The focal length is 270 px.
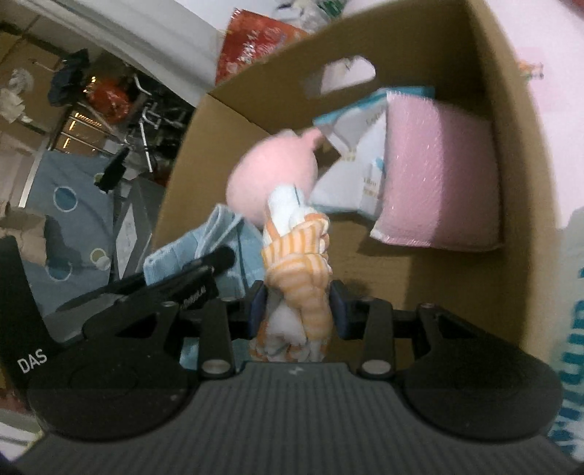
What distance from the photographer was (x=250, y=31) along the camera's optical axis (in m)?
1.013

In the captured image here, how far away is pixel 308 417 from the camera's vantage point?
1.63 inches

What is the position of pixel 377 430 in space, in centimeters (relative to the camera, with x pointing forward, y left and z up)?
(3.7, -1.5, -3.7)

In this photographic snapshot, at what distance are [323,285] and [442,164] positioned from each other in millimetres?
110

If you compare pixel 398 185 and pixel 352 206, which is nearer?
pixel 398 185

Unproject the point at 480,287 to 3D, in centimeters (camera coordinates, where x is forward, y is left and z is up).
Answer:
(14.7, -12.4, -4.2)

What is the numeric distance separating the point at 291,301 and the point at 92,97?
6.838ft

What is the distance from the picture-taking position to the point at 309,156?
9.49 inches

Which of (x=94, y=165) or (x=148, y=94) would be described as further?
(x=94, y=165)

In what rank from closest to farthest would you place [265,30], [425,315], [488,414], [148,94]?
[488,414] < [425,315] < [265,30] < [148,94]

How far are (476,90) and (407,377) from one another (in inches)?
9.43

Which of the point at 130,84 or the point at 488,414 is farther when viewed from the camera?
the point at 130,84

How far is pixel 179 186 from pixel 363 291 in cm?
20.3

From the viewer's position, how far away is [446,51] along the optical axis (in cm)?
15.9

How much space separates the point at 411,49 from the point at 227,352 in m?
0.233

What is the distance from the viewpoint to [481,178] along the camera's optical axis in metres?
0.148

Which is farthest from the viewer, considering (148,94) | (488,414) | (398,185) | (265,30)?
(148,94)

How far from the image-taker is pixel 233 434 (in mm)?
37

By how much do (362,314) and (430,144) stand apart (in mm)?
127

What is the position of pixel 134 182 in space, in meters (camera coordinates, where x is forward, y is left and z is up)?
(1.108, 0.750, 0.195)

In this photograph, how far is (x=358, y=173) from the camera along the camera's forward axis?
0.692 ft

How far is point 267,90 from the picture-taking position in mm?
271

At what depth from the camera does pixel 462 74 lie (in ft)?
0.565
